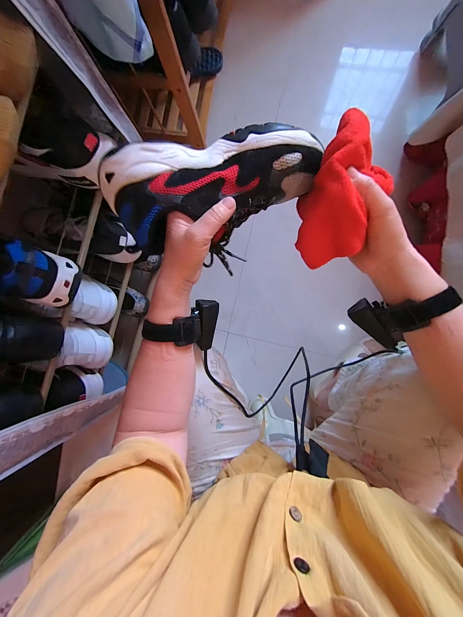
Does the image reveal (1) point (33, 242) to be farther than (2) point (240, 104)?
No

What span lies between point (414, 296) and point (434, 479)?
0.25m

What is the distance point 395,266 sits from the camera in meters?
0.28

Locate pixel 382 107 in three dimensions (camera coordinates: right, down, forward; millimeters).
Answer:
(508, -676, 823)

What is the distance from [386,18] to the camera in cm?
80.2

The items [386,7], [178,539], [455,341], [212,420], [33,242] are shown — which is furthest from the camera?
[386,7]

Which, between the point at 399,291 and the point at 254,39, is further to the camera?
the point at 254,39

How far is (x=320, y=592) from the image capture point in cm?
17.7

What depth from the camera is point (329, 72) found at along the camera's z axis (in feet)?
2.74

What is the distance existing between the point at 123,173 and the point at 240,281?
0.55 meters

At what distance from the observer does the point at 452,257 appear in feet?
1.71

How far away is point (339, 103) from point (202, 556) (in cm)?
117.4

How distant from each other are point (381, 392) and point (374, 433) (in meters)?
0.06

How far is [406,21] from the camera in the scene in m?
0.78

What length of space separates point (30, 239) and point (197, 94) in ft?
2.18

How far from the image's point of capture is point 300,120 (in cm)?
82.9

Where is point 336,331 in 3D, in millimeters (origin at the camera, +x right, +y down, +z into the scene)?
(313, 70, 730)

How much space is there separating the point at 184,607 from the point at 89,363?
1.637 feet

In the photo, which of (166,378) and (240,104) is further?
(240,104)

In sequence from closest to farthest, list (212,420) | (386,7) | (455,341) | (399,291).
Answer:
(455,341) → (399,291) → (212,420) → (386,7)

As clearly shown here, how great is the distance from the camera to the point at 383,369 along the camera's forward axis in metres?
0.37

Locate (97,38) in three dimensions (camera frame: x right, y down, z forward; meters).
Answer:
(-0.219, -0.441, 0.399)

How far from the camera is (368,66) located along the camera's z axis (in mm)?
730
